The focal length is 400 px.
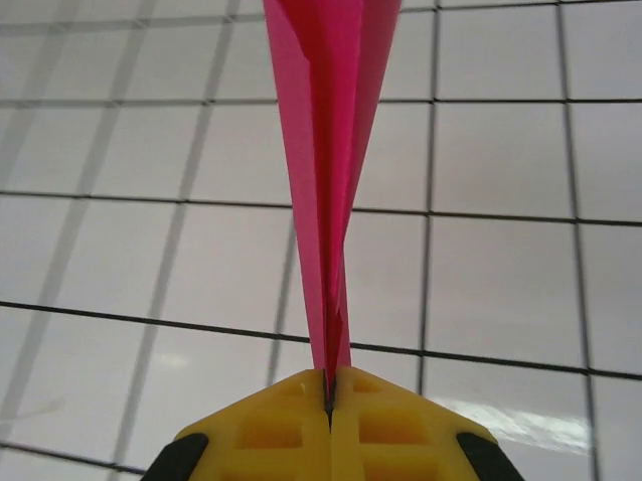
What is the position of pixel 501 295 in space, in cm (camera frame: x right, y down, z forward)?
(12.1, 3.7, 26.6)

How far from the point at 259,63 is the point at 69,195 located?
0.694 ft

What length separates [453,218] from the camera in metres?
0.29

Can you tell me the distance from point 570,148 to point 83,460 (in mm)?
417

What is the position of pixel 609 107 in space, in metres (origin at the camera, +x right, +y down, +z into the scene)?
(0.218, -0.101, 0.298)

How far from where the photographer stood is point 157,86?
15.15 inches

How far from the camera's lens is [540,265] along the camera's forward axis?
268 millimetres

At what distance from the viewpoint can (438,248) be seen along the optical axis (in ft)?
0.93

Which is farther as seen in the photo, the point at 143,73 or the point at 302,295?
the point at 143,73

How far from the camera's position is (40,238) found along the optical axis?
347mm

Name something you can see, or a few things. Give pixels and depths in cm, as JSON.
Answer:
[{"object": "magenta-pink paper plane", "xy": [326, 150], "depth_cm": 7.4}]

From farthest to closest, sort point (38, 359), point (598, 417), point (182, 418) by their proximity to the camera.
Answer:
point (38, 359) → point (182, 418) → point (598, 417)

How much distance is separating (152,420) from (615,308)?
0.32 metres

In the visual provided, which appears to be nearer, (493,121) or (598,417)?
(598,417)

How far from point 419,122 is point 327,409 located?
291mm

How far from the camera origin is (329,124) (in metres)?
0.07

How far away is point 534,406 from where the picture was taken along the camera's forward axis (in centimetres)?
24.0

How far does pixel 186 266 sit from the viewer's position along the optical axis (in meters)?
0.31
